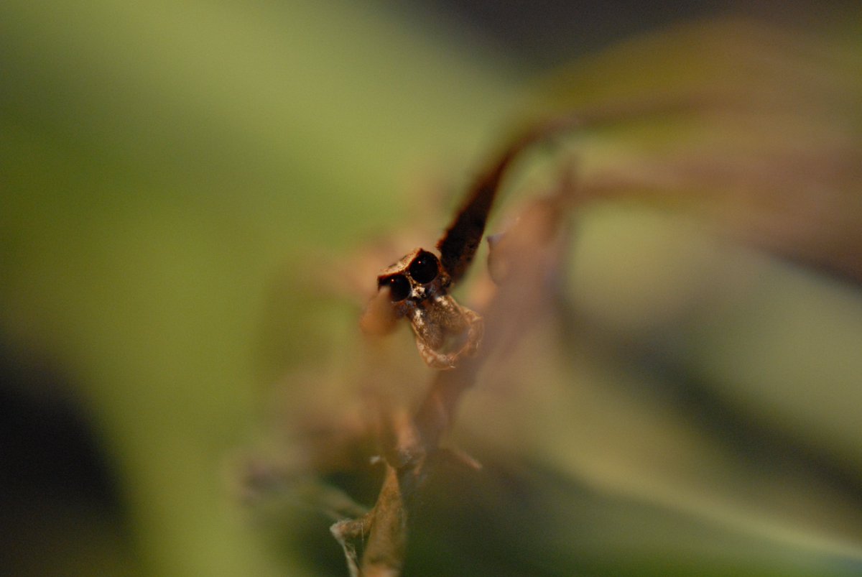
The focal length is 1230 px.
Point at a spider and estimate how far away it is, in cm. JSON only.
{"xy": [442, 272], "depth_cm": 4.8}
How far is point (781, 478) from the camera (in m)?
0.06
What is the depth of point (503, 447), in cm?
6.1
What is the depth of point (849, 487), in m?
0.06
